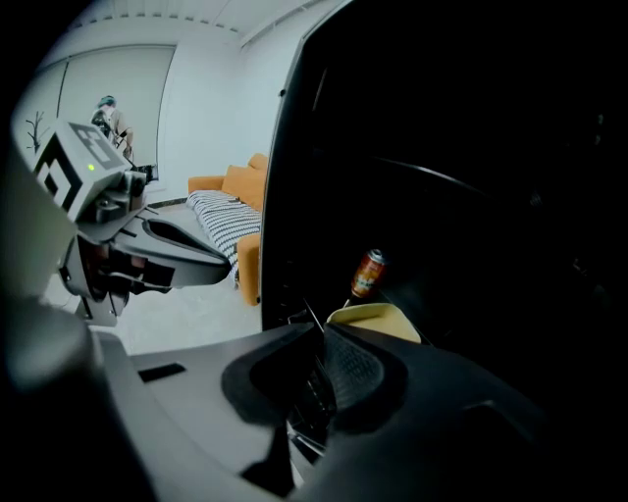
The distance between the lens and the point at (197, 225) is 1.450 meters.
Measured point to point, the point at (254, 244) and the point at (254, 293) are 0.262 meters apart.
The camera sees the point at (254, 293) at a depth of 0.667 meters.
